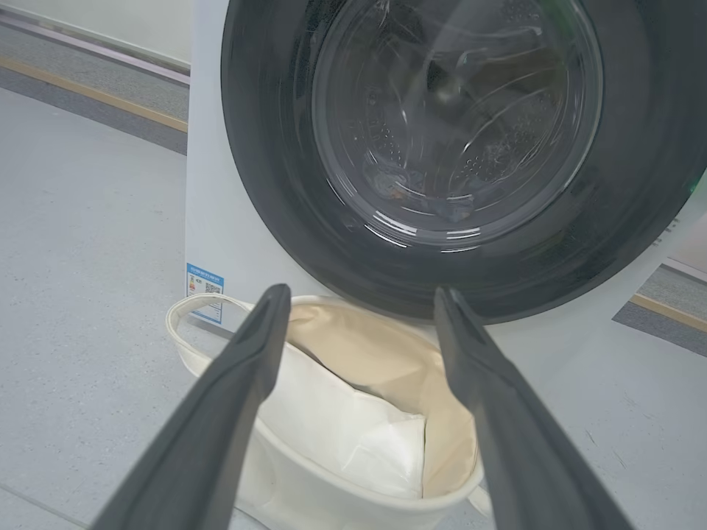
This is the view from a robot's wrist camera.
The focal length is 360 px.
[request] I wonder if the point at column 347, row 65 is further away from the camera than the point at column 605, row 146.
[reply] yes
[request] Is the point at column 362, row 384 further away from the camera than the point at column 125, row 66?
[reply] no
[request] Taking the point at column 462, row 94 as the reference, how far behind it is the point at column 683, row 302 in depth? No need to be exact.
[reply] about 67 cm
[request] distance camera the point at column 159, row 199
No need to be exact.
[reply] about 100 cm
